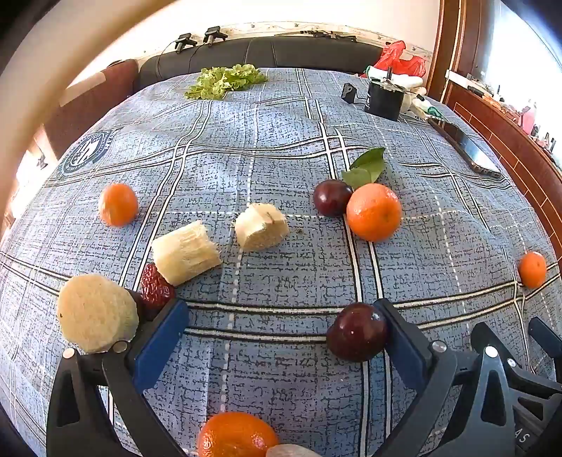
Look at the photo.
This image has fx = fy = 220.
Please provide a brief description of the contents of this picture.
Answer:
Small orange fruits, dark reddish-brown round items and pale cut chunks are scattered over a blue patterned cloth, with black and blue gripper fingers in the foreground and assorted items in the background.
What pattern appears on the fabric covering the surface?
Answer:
Plaid, with light and dark lines
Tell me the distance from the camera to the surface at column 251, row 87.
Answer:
around 33.9 cm
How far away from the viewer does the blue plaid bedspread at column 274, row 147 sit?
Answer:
around 19.8 cm
